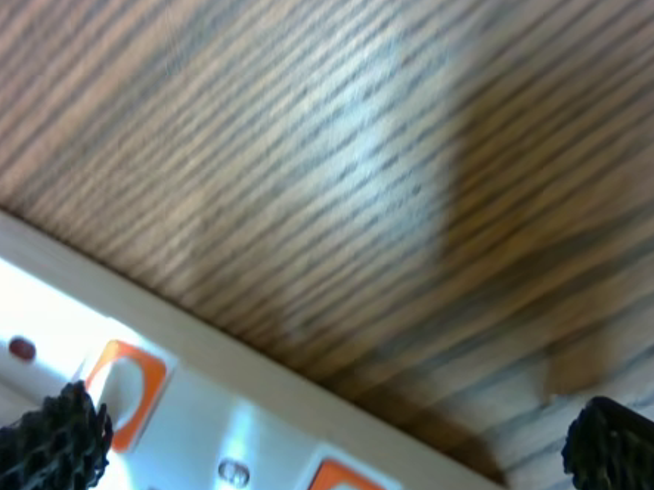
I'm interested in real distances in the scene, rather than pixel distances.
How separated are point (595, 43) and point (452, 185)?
0.037 metres

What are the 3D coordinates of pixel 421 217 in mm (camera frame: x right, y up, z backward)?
(21, 6, -103)

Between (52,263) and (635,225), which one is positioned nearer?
(635,225)

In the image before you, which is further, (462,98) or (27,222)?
(27,222)

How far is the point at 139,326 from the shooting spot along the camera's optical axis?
110 millimetres

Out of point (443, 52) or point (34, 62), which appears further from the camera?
point (34, 62)

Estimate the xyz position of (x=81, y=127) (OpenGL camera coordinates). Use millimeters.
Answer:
(-60, 29, -120)

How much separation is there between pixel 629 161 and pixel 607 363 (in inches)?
1.69

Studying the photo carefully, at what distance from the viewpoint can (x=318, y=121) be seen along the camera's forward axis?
0.104m

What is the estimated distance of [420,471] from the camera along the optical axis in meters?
0.103

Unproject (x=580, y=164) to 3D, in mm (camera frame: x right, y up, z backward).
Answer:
(51, 16, -92)

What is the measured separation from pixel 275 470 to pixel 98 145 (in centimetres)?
8.7

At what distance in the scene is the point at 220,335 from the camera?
0.120 meters

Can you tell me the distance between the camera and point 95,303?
4.38 inches

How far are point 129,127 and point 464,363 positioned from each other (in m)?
0.097

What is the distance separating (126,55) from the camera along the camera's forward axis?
0.371 ft

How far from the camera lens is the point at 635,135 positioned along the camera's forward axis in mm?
89

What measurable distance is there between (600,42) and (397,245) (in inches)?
2.20

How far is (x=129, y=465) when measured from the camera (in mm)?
104

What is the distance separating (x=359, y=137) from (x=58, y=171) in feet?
0.259

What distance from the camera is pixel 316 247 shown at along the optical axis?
0.111 m
